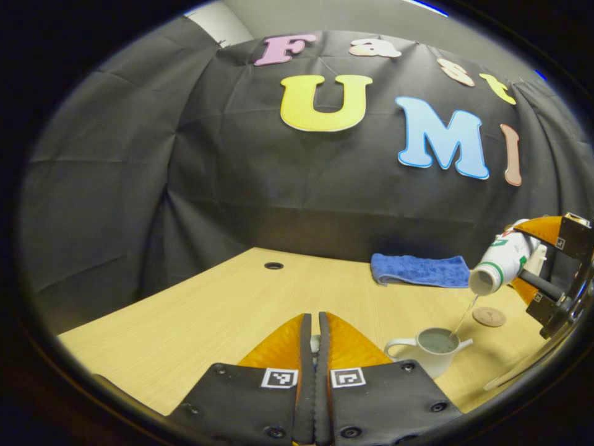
Q: I need to know if point (183, 288) is closer than 20 cm to the camera.
A: Nope.
Q: Which has the lower depth value, the folded blue cloth located at (420, 271) or point (231, 262)?
A: The folded blue cloth located at (420, 271).
Q: Estimate, in the real 3D scene, the distance from the folded blue cloth located at (420, 271) to point (371, 281). Report lengths in cm.
A: Around 16.1 cm.
Q: What depth does the camera see point (238, 140) at in cm?
A: Around 65.7 cm.
Q: Find the distance between point (183, 288) and point (370, 191). Report lengths in cm.
A: Around 60.9 cm.
Q: From where the camera sits, does point (371, 281) lie nearer than point (160, 124)?
A: Yep.
Q: How far off is point (231, 262) from point (160, 124) in cm?
A: Around 73.4 cm.
Q: What distance is point (370, 191) from the camera at in cm?
A: Around 59.4 cm.
